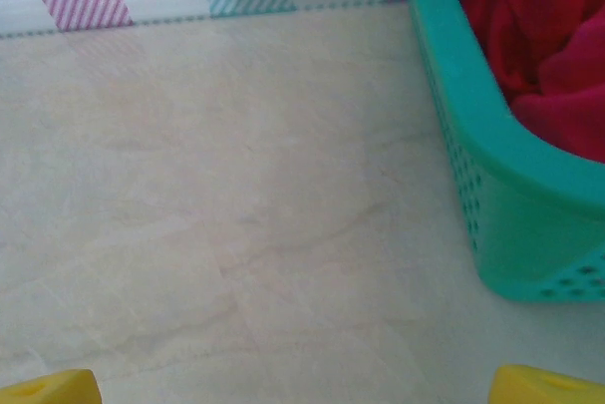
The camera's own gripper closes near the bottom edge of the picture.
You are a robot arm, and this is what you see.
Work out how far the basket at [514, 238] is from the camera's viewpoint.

13.2 centimetres

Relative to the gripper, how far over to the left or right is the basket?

right by 7.5 centimetres

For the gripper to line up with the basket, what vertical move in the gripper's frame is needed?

up by 1.5 centimetres

